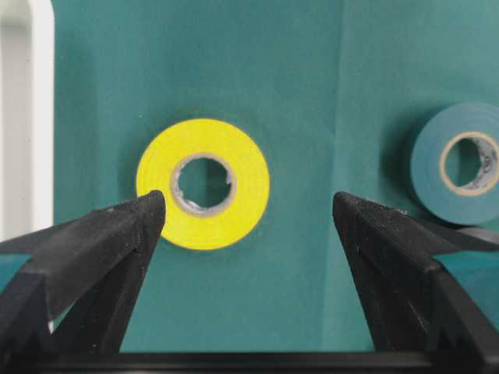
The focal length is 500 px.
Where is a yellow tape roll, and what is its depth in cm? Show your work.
Location: (195, 227)
Edges: (170, 127), (239, 238)
Apparent size = sqrt((239 - 170)^2 + (238 - 127)^2) = 131 px
Actual size: about 7.4 cm
Distance from the camera = focal length * actual size / apparent size = 500 * 7.4 / 131 = 28.2 cm
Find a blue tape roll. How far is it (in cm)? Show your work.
Location: (470, 204)
Edges: (454, 106), (454, 222)
Apparent size = 222 - 106 = 116 px
Actual size: about 6.7 cm
Distance from the camera = focal length * actual size / apparent size = 500 * 6.7 / 116 = 28.9 cm
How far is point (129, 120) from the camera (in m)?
0.29
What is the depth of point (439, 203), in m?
0.29
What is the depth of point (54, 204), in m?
0.30
